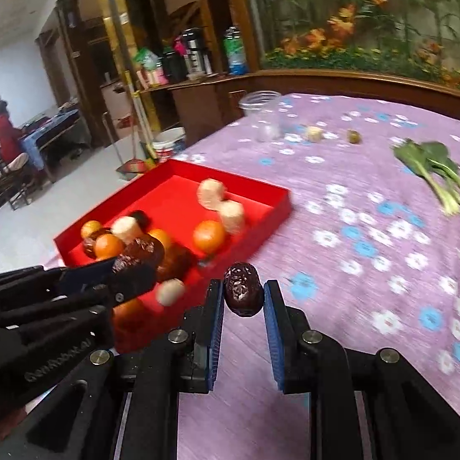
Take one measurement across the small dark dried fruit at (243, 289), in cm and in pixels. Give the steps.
True span ≈ 2.6 cm
Edges: (243, 262), (243, 316)
Span in pixels = 316 - 262 = 54 px
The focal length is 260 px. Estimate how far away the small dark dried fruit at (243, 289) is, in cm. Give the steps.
Depth = focal length · true span / span in pixels = 260 · 2.6 / 54 = 12.5 cm
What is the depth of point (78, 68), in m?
2.565
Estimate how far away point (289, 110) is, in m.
0.592
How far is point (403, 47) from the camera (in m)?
0.855
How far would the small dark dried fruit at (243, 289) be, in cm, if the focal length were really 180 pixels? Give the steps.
Depth = focal length · true span / span in pixels = 180 · 2.6 / 54 = 8.7 cm
